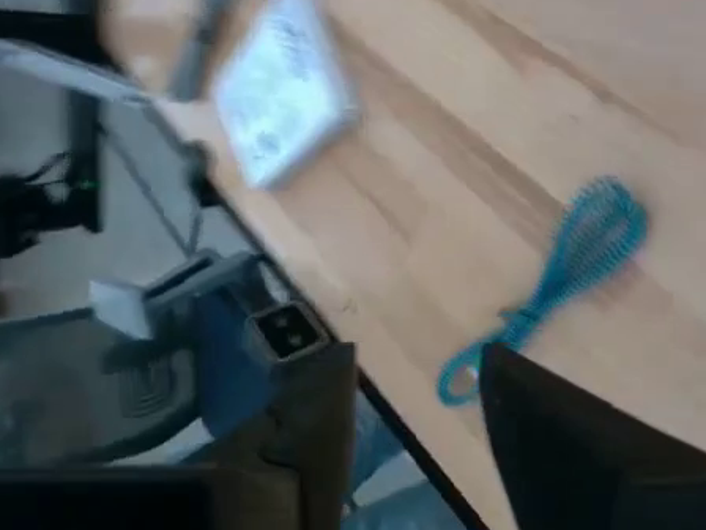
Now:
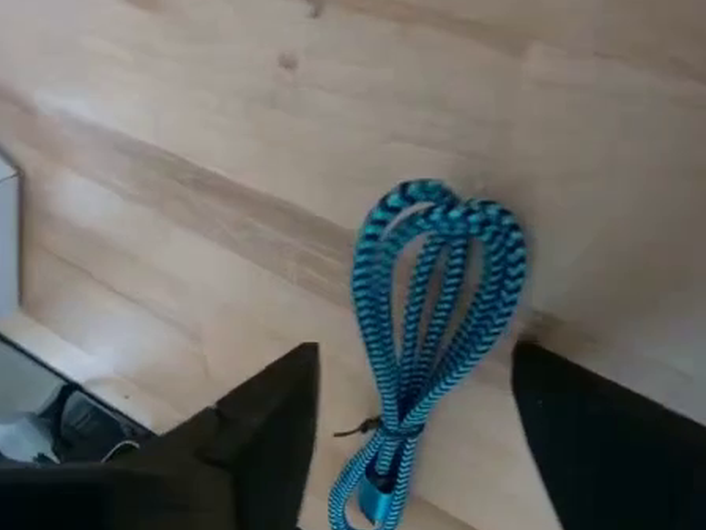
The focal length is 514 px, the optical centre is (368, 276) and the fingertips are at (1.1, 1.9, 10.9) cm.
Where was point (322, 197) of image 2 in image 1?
[551, 180]
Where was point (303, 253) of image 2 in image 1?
[523, 206]
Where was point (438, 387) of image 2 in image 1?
[560, 296]
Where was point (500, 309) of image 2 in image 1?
[616, 257]
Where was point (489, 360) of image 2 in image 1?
[596, 286]
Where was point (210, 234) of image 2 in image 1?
[468, 181]
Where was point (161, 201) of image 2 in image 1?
[448, 154]
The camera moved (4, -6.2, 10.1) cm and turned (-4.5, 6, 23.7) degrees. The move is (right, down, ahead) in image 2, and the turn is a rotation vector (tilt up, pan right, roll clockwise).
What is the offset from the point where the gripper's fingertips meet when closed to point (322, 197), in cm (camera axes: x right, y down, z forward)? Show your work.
Same point in image 1: (551, 180)
Lens distortion: small
With the camera's turn undone = (551, 180) rotated by (4.5, -6, -23.7) degrees = (436, 87)
Parallax in x = 436 - 322 = 114 px
Pixels from centre = 436 - 368 = 68 px
Depth = (focal length * move right - pixels from centre * move ahead) / parallax = (514 * 4 - 68 * 10.1) / 114 = (2056 - 686.8) / 114 = 1369.2 / 114 = 12.0 cm
Right of the camera = (x - centre x) * depth / focal length = (322 - 368) * 12.0 / 514 = -1.1 cm
Down from the camera = (y - centre y) * depth / focal length = (197 - 276) * 12.0 / 514 = -1.8 cm
Offset = (right, down, depth) - fingertips = (-1.1, -1.8, 12.0) - (1.1, 1.9, 10.9) = (-2.2, -3.7, 1.1) cm
Would the fingertips close on that exact spot? no
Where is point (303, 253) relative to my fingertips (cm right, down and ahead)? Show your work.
Same point in image 1: (523, 206)
Lens distortion: small
With the camera's turn undone = (523, 206) rotated by (4.5, -6, -23.7) degrees = (421, 122)
Parallax in y = 122 - 253 = -131 px
Pixels from centre = 122 - 276 = -154 px
Depth = (focal length * move down - pixels from centre * move ahead) / parallax = (514 * (-6.2) - (-154) * 10.1) / (-131) = (-3186.8 - (-1555.4)) / (-131) = -1631.4 / (-131) = 12.5 cm
Right of the camera = (x - centre x) * depth / focal length = (303 - 368) * 12.5 / 514 = -1.6 cm
Down from the camera = (y - centre y) * depth / focal length = (253 - 276) * 12.5 / 514 = -0.6 cm
Offset = (right, down, depth) - fingertips = (-1.6, -0.6, 12.5) - (1.1, 1.9, 10.9) = (-2.7, -2.5, 1.6) cm
Would the fingertips close on that exact spot? no
